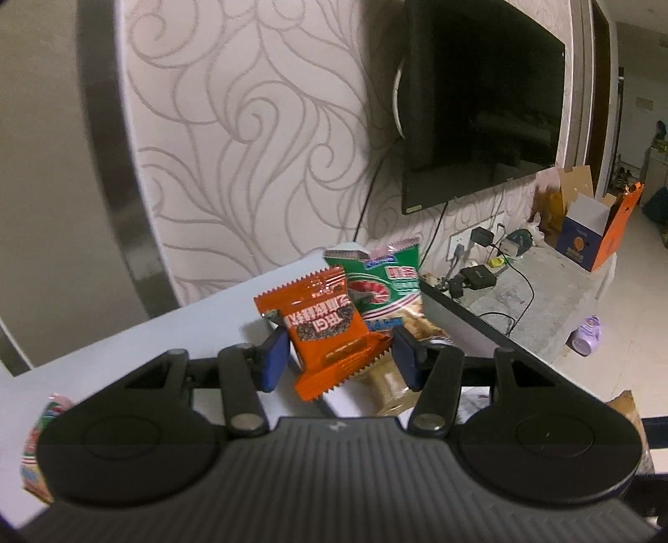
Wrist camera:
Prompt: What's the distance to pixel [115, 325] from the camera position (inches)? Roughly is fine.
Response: Approx. 15 inches.

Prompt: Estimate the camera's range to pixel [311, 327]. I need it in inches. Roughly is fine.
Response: Approx. 6 inches.

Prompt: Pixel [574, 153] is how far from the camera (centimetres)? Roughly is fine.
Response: Approx. 126 centimetres.

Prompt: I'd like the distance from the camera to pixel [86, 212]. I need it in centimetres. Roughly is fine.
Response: Approx. 31 centimetres.

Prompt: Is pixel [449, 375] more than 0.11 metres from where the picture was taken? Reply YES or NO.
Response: NO.

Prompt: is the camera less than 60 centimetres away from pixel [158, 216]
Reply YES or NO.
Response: YES.

